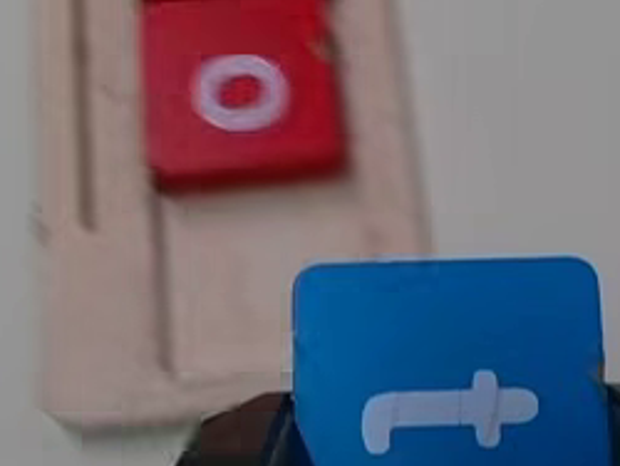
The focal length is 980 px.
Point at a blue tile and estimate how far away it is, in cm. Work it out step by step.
Location: (450, 400)
Edge pixels: (295, 421), (605, 412)
Span in the image = √((605 − 295)² + (421 − 412)²) = 310 px
Actual span ≈ 3.0 cm
Distance from the camera = focal length × actual span ÷ span in the image = 980 × 3.0 ÷ 310 = 9.5 cm
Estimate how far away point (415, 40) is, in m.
0.16
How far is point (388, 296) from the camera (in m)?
0.10
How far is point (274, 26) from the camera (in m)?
0.16
